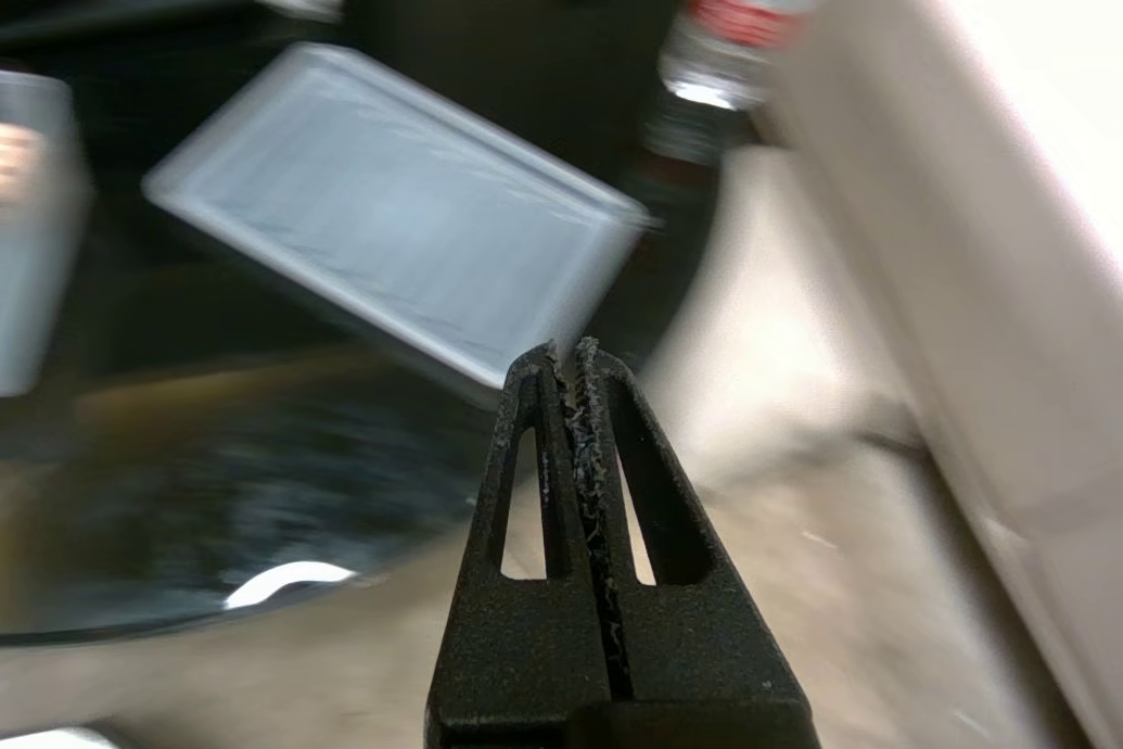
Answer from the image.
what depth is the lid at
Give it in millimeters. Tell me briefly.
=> It's about 491 millimeters away.
